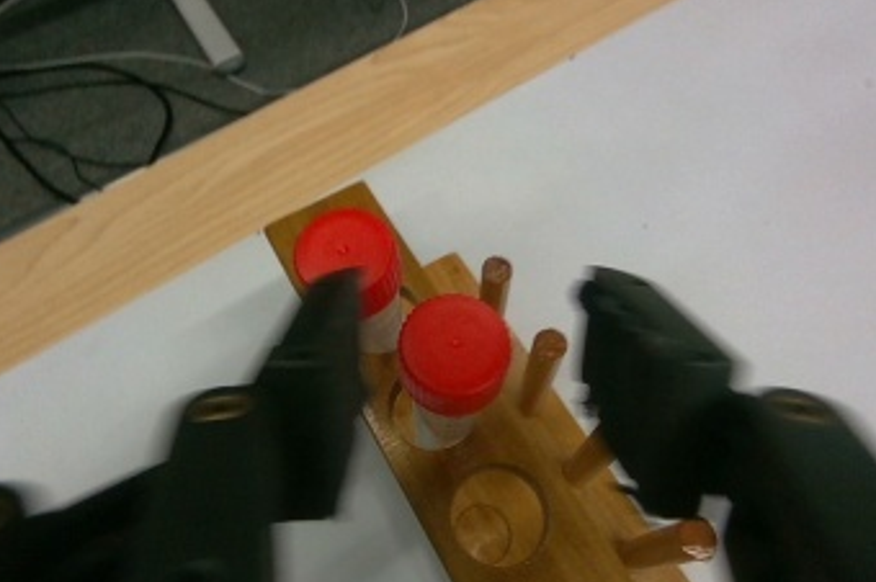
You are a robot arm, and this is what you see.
The estimated width of the red cap at (454, 336) is 0.019 metres.
